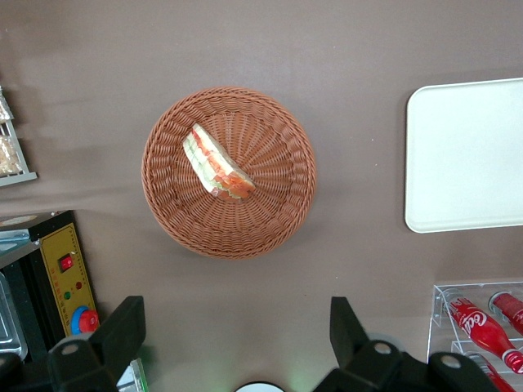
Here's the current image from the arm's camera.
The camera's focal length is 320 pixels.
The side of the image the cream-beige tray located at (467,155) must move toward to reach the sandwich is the left.
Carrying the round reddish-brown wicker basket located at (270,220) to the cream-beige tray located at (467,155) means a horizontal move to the right in the frame.
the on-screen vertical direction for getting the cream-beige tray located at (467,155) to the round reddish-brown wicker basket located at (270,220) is down
